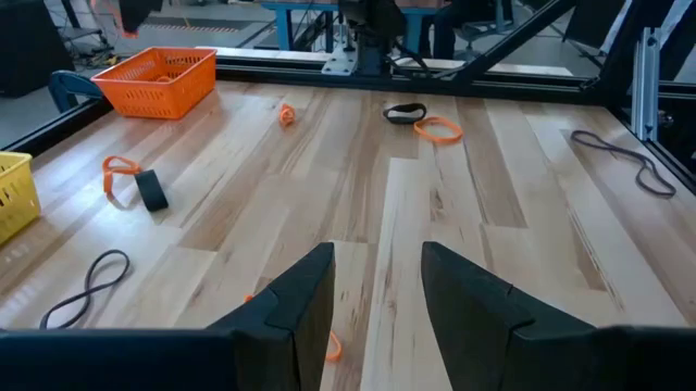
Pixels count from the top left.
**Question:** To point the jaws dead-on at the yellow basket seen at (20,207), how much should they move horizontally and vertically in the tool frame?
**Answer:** left 30 centimetres, down 6 centimetres

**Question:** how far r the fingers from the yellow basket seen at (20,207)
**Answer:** 35 centimetres

